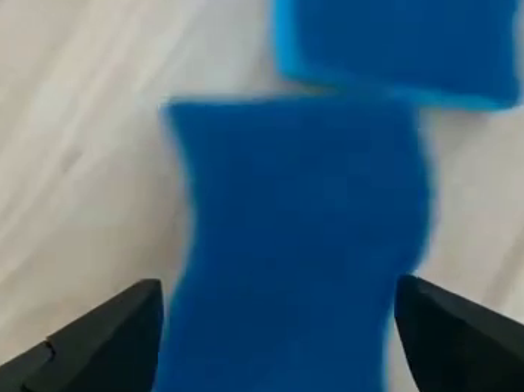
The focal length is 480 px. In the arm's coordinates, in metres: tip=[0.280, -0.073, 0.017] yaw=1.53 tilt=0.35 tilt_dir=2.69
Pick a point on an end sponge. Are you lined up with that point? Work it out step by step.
End sponge: at (295, 279)
Spot straight below the gripper: (262, 280)
Error right in the image: about 0.009 m
Error up in the image: about 0.000 m
Image right, in the arm's axes = (cos(yaw), sin(yaw)) = (cos(1.53), sin(1.53)) = (0.041, 0.999)
Image up, in the arm's axes = (-sin(yaw), cos(yaw)) = (-0.999, 0.041)
Move = error right * image right + error up * image up = 0.009 * (0.041, 0.999) + 0.000 * (-0.999, 0.041) = (0.000, 0.009) m
New position = tip + move = (0.280, -0.073) + (0.000, 0.009) = (0.280, -0.064) m
Distance to move = sqrt(0.000^2 + 0.009^2) = 0.009 m
Lined up (within 0.02 m)? 0.009 < 0.02, so yes
